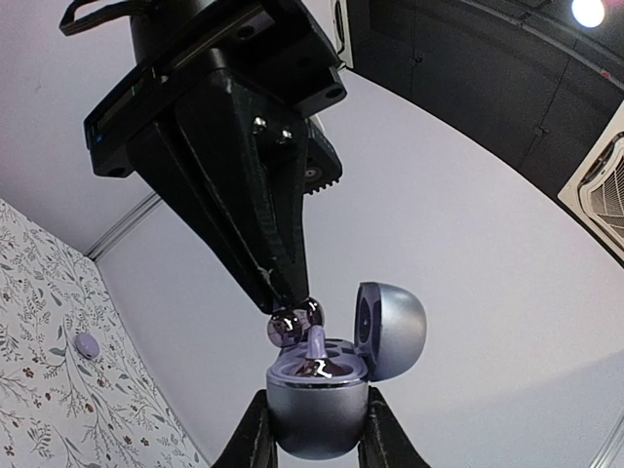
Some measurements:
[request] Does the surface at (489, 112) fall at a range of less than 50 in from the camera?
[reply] No
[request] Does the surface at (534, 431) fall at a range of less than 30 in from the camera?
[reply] Yes
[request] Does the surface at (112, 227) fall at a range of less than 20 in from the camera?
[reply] No
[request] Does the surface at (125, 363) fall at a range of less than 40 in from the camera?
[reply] Yes
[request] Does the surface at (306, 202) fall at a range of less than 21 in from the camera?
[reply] No
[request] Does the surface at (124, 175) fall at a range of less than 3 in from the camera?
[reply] No
